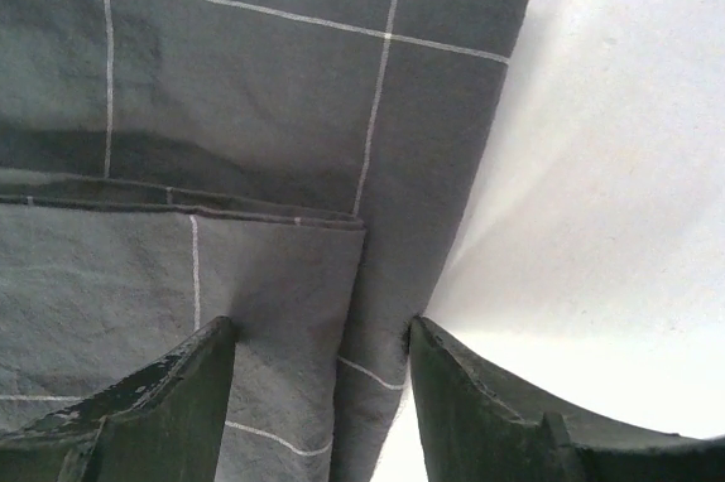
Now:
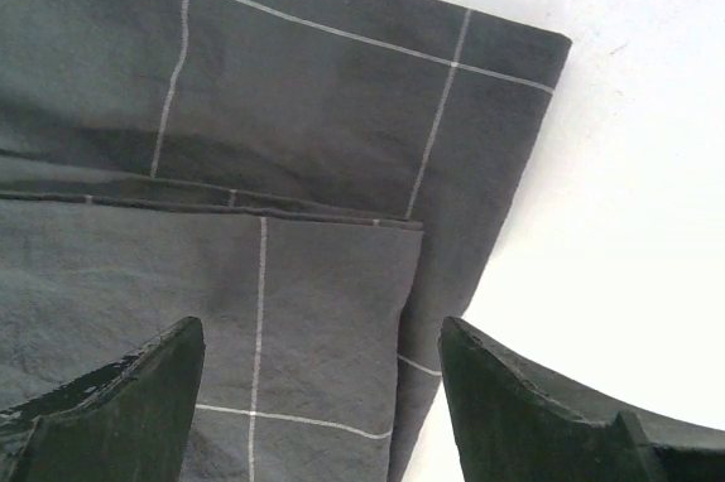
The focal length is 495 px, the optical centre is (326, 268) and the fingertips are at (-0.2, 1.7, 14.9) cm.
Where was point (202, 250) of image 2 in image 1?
[135, 249]
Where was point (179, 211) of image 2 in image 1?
[109, 210]
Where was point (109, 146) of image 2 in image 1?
[59, 148]
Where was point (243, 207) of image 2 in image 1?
[174, 205]
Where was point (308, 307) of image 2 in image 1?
[244, 309]
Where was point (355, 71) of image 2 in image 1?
[288, 53]
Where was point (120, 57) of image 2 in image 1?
[43, 59]
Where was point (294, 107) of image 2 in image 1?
[232, 97]
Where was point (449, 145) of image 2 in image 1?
[390, 132]
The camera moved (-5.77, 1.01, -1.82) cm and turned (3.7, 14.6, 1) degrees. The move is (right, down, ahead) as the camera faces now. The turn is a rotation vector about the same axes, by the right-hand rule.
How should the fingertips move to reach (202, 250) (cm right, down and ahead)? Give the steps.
Same point in image 1: (135, 249)
Lens distortion: small
With the camera's turn undone = (135, 249) rotated by (-3.7, -14.6, -1) degrees = (-30, 286)
Parallax in x = -30 - 202 = -232 px
Pixels from centre = -30 - 326 = -356 px
Depth = (focal length * move right - pixels from centre * move ahead) / parallax = (495 * (-5.77) - (-356) * (-1.82)) / (-232) = (-2856.15 - 647.92) / (-232) = -3504.07 / (-232) = 15.1 cm
Right of the camera = (x - centre x) * depth / focal length = (202 - 326) * 15.1 / 495 = -3.8 cm
Down from the camera = (y - centre y) * depth / focal length = (250 - 268) * 15.1 / 495 = -0.5 cm
Offset = (right, down, depth) - fingertips = (-3.8, -0.5, 15.1) - (-0.2, 1.7, 14.9) = (-3.6, -2.2, 0.2) cm
Would closing now pinch that exact spot? no
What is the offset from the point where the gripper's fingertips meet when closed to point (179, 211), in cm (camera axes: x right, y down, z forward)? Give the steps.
Same point in image 1: (109, 210)
Lens distortion: small
With the camera's turn undone = (109, 210) rotated by (-3.7, -14.6, -1) degrees = (-64, 241)
Parallax in x = -64 - 179 = -243 px
Pixels from centre = -64 - 326 = -390 px
Depth = (focal length * move right - pixels from centre * move ahead) / parallax = (495 * (-5.77) - (-390) * (-1.82)) / (-243) = (-2856.15 - 709.8) / (-243) = -3565.95 / (-243) = 14.7 cm
Right of the camera = (x - centre x) * depth / focal length = (179 - 326) * 14.7 / 495 = -4.4 cm
Down from the camera = (y - centre y) * depth / focal length = (211 - 268) * 14.7 / 495 = -1.7 cm
Offset = (right, down, depth) - fingertips = (-4.4, -1.7, 14.7) - (-0.2, 1.7, 14.9) = (-4.2, -3.4, -0.2) cm
Would closing now pinch that exact spot? no
